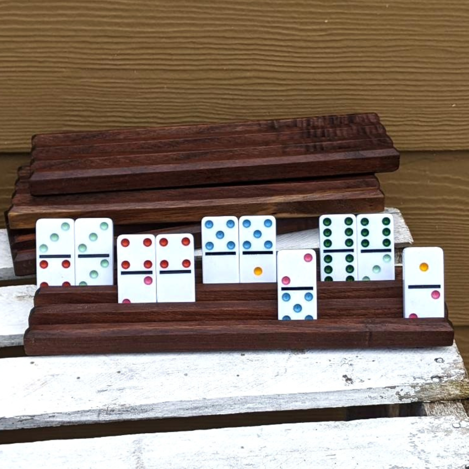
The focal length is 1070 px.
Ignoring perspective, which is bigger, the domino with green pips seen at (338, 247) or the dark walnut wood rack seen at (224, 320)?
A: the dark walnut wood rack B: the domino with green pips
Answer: A
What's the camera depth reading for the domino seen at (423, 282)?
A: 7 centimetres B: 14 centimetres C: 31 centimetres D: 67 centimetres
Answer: D
